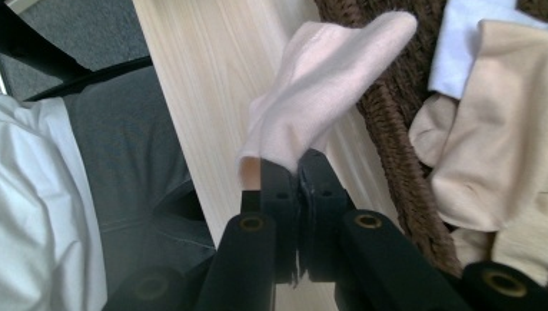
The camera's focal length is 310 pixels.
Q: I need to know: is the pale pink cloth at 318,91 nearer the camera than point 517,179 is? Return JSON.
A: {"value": true}
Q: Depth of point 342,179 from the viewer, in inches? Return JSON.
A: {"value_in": 11}
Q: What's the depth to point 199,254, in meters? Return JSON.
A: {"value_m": 0.42}
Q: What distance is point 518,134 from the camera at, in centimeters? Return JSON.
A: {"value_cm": 22}
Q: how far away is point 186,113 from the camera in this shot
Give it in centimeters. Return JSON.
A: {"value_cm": 30}
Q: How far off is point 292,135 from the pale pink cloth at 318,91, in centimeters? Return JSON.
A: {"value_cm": 2}
